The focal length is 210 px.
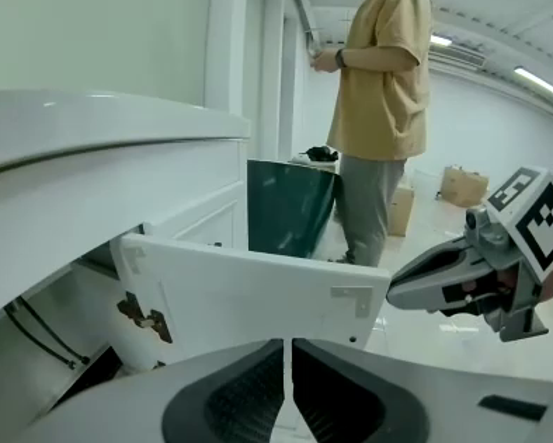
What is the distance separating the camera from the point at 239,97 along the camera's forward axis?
4.697 feet

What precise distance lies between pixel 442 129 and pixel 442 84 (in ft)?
3.207

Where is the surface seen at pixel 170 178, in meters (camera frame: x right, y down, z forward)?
(-0.148, -0.061, 0.281)

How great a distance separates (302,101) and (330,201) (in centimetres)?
340.1

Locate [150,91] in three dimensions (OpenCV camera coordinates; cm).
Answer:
(-62.0, -64.7, 89.2)

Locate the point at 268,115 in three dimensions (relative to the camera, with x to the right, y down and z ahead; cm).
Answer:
(-9.5, -120.0, 228.6)

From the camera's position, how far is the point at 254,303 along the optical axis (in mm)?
195

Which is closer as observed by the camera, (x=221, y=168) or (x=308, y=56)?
(x=221, y=168)

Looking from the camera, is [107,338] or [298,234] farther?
[298,234]

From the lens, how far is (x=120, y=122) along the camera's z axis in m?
0.173

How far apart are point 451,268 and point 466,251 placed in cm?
3.2

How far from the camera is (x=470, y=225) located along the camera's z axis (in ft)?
0.555

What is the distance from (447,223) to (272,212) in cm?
272.8

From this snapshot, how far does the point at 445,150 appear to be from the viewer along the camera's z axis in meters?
3.704

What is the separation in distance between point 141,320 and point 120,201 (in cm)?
17.3

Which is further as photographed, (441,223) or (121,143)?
(441,223)

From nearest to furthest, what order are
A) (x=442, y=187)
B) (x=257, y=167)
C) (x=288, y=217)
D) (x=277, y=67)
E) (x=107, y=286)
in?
(x=107, y=286) < (x=257, y=167) < (x=288, y=217) < (x=277, y=67) < (x=442, y=187)

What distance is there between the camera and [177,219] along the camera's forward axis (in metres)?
0.284

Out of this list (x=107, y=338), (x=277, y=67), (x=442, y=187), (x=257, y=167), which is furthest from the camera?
(x=442, y=187)

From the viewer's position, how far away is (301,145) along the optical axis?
12.920ft

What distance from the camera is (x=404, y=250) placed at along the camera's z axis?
161.4 cm

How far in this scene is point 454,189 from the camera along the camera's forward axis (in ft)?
11.194

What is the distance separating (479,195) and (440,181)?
85.5 cm
